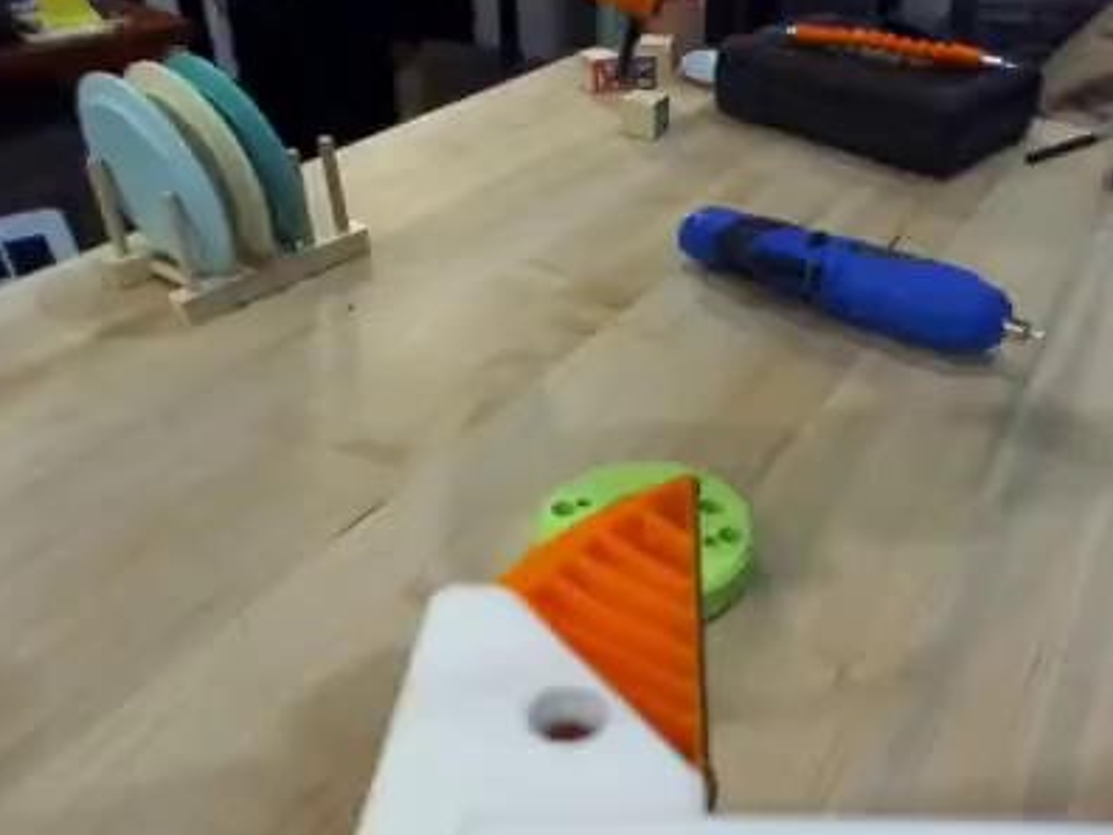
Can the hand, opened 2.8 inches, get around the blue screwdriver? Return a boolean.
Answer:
true
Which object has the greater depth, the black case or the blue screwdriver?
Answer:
the black case
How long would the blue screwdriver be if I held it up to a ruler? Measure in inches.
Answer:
about 9 inches
